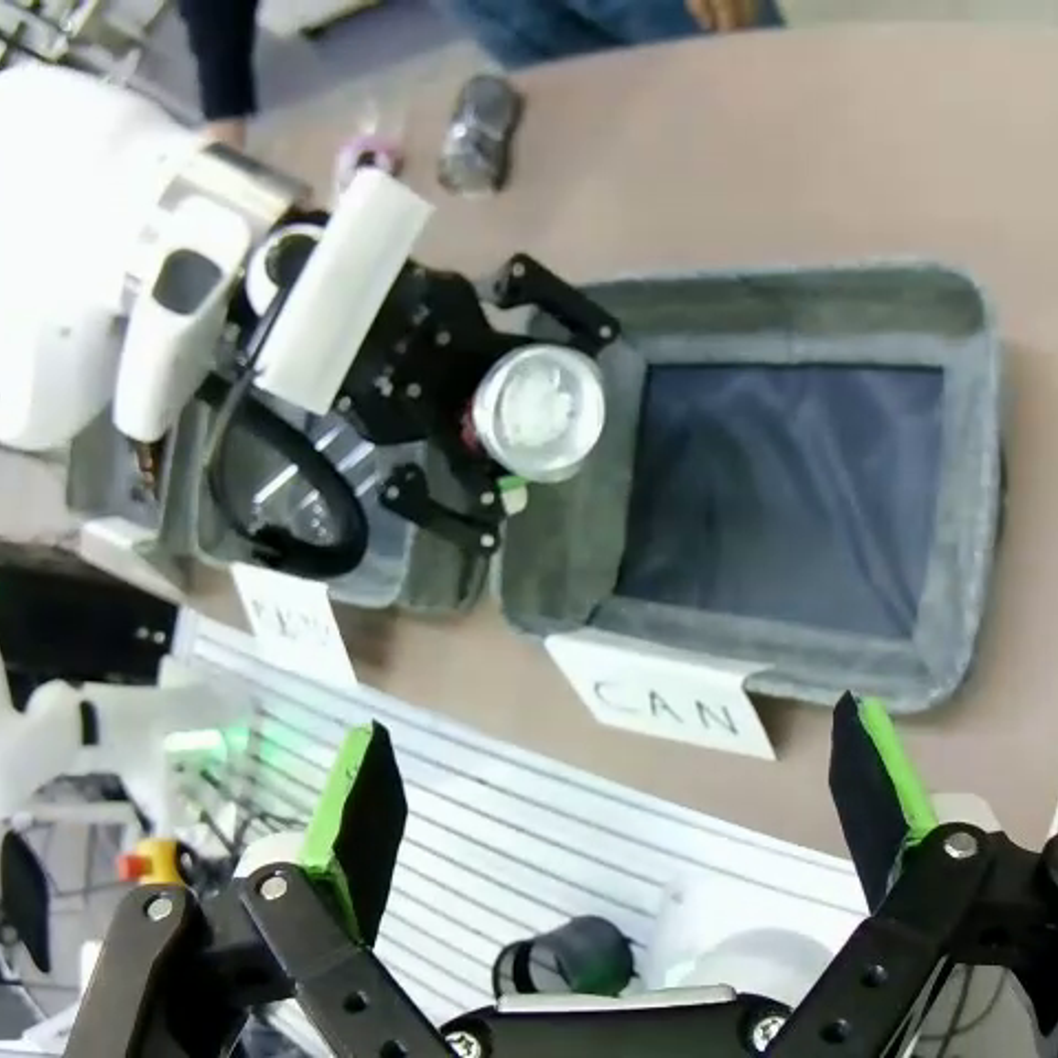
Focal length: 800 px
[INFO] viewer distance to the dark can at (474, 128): 25 in.
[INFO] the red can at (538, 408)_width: 2 in.
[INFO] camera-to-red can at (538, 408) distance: 12 in.
